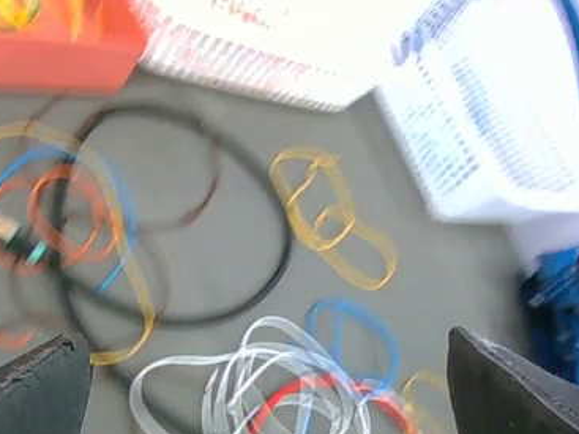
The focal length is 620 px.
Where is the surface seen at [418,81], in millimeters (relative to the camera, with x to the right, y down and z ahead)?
(146, -152, 718)

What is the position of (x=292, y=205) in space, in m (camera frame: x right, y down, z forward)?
(0.002, -0.010, 0.588)

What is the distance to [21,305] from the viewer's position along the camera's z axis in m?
0.374

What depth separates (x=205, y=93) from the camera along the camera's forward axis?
0.600m

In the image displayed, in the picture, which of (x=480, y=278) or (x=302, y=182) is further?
(x=480, y=278)

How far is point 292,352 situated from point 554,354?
1.070 feet

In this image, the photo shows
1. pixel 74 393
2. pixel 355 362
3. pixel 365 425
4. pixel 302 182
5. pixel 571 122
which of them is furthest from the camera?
pixel 571 122

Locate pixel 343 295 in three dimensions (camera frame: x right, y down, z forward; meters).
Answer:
(0.049, 0.073, 0.564)

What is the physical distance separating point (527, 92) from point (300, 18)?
0.335m

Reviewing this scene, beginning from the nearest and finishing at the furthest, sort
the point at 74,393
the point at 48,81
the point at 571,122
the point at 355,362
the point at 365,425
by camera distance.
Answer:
the point at 74,393
the point at 48,81
the point at 365,425
the point at 355,362
the point at 571,122

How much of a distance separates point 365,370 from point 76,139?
304mm

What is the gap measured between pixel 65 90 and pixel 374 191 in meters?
0.346

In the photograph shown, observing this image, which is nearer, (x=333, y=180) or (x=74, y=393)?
(x=74, y=393)

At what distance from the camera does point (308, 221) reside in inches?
23.19

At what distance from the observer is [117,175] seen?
47.8cm

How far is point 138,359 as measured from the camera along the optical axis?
1.322 ft

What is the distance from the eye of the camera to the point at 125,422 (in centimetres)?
37.4

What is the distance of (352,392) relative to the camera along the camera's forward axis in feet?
1.656

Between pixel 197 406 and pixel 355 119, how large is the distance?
43.7 cm

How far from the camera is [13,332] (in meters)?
0.362

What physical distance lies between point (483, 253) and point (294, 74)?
0.334 metres

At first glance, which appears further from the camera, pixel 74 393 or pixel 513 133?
pixel 513 133

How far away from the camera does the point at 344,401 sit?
49.3cm
